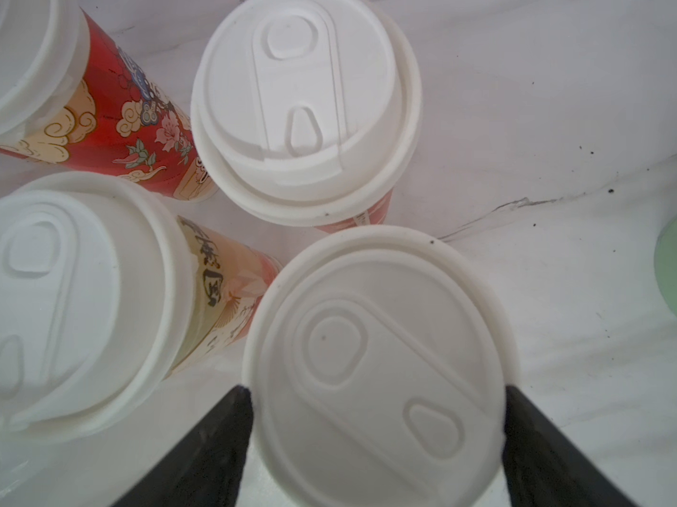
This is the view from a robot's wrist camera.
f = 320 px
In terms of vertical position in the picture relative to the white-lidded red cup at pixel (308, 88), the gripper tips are further down.
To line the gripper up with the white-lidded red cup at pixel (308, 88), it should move 2 centimeters left and 8 centimeters up.
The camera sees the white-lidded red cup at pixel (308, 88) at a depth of 11 centimeters.
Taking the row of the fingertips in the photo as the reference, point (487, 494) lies below it.
